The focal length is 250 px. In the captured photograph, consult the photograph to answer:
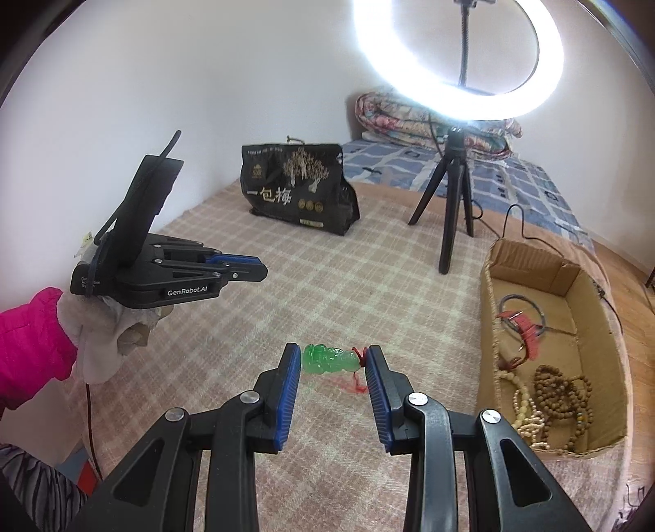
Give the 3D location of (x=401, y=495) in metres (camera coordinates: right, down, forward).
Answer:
(0.057, 0.167, 0.140)

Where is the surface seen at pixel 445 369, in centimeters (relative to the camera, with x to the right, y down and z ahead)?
(11.5, 8.5, 22.1)

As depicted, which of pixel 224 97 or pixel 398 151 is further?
pixel 398 151

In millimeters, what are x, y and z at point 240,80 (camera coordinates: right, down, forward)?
(-255, -582, 512)

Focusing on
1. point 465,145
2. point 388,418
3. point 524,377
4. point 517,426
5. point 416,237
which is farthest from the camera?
point 416,237

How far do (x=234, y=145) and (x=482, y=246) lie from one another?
26.59 inches

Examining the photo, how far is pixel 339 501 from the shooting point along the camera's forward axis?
0.143 meters

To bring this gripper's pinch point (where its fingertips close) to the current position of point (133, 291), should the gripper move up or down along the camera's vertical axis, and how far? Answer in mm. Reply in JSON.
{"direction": "up", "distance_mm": 32}

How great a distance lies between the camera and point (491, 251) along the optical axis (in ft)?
0.896

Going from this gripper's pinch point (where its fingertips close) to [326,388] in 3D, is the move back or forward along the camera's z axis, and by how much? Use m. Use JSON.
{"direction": "forward", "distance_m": 0.092}

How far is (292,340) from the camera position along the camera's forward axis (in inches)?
10.46

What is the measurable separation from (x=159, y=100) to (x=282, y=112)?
0.440 metres

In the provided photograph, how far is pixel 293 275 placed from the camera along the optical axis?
34.6 cm

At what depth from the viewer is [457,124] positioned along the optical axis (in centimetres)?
25.1

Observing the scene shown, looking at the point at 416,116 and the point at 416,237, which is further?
the point at 416,116

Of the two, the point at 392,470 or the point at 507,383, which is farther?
the point at 507,383

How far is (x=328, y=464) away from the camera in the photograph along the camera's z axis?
0.168 metres

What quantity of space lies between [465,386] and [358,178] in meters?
0.587

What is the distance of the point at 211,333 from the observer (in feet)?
0.916

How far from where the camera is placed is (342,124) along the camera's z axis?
3.301ft

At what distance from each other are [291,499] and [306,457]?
41 millimetres

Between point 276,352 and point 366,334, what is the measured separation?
0.319 ft

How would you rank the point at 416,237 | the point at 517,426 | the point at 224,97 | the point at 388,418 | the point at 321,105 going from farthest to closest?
the point at 321,105 > the point at 224,97 > the point at 416,237 > the point at 517,426 > the point at 388,418

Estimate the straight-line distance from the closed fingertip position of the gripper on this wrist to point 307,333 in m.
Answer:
0.145

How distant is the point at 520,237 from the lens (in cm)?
38.2

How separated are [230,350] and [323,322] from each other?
110 mm

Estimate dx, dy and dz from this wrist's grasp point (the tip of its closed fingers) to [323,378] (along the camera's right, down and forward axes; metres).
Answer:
(-0.007, 0.053, 0.100)
